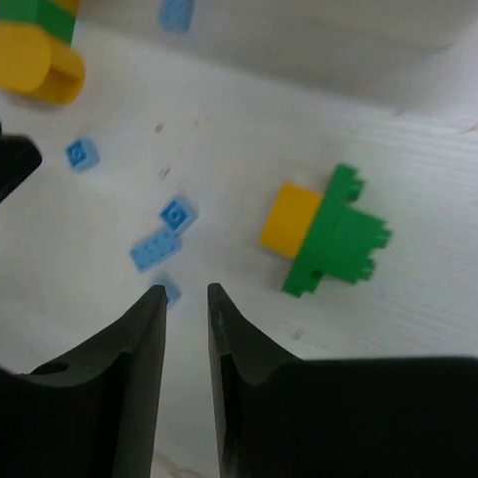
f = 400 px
Pick the item nearer the photo's right edge: the small blue brick at pixel (161, 244) or the tiny blue lego at pixel (82, 153)?
the small blue brick
In this frame rotated by 180 degrees, is the small blue brick at pixel (161, 244) to the right or left of the tiny blue lego at pixel (82, 153)?
left
